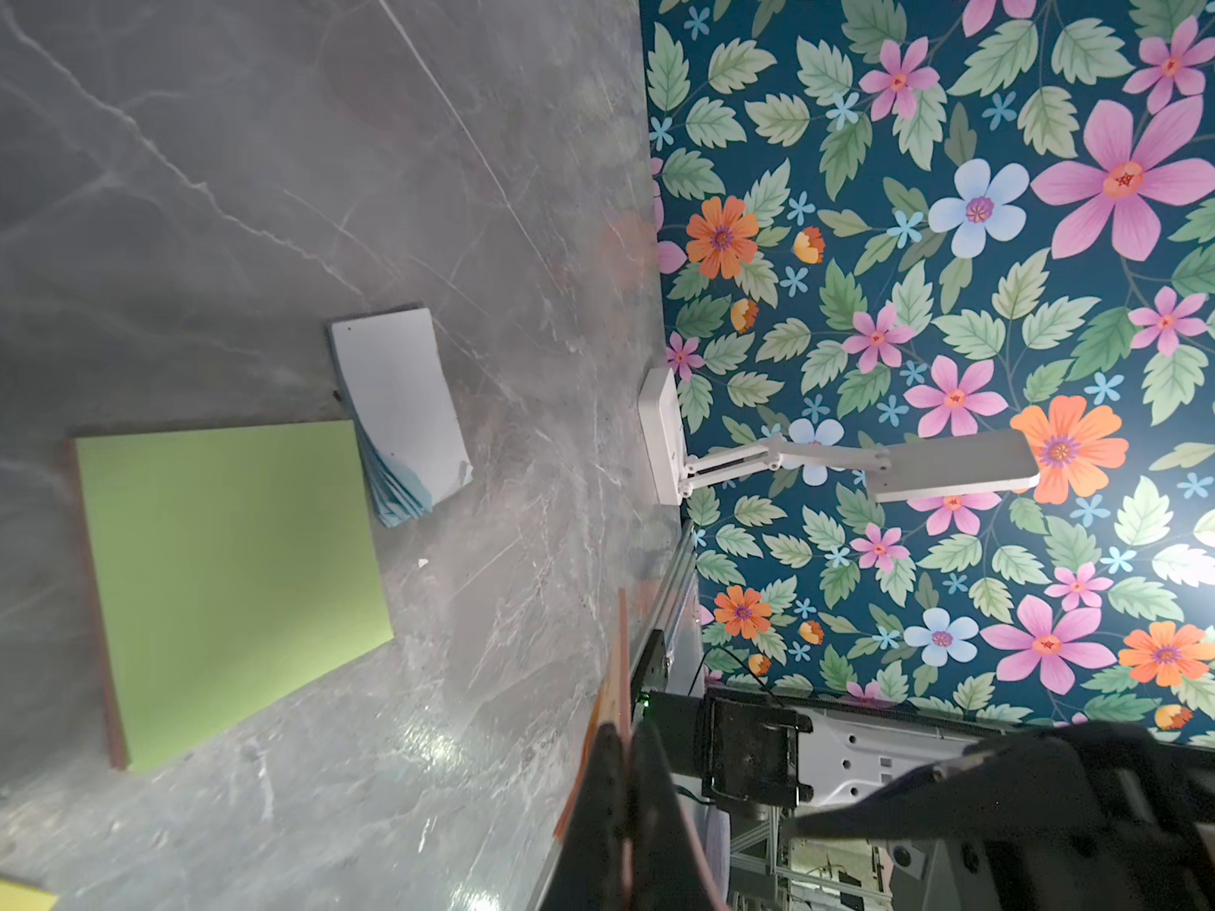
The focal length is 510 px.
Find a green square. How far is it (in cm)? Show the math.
Position in the image: (242, 599)
Opposite edges: (213, 430), (260, 709)
Apparent span = sqrt((260 - 213)**2 + (709 - 430)**2) = 283 px
Physical span ~ 7.9 cm
Distance = focal length * physical span / apparent span = 510 * 7.9 / 283 = 14.2 cm
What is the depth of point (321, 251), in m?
0.174
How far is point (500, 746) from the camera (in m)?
0.278
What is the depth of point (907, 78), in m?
0.517
